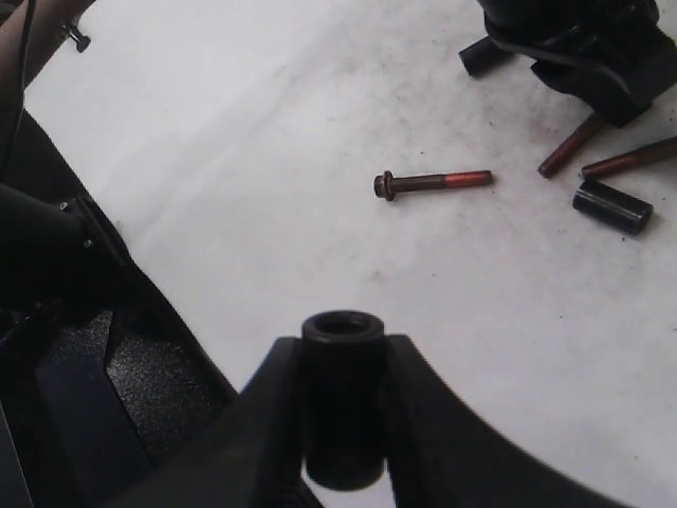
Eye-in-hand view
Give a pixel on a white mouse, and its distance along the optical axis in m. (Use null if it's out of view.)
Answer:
null
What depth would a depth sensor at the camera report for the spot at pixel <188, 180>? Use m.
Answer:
0.457 m
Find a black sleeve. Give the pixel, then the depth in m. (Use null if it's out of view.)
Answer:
<341, 406>, 0.105 m
